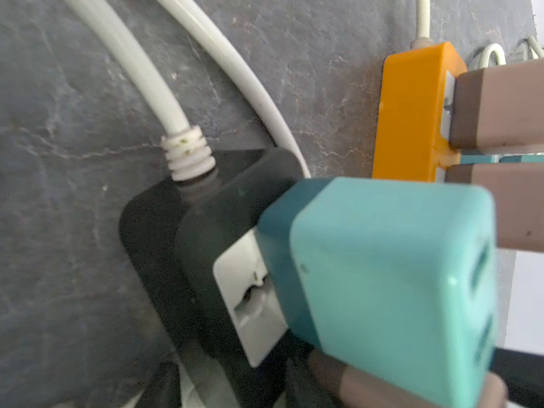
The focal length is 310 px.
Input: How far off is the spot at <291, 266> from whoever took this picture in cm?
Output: ~8.0 centimetres
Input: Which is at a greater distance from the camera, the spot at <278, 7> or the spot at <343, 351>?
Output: the spot at <278, 7>
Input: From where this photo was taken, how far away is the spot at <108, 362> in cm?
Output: ~8.6 centimetres
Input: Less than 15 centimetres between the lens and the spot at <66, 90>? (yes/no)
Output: yes
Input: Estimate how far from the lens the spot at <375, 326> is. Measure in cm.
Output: ~7.2 centimetres
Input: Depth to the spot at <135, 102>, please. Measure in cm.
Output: ~8.7 centimetres
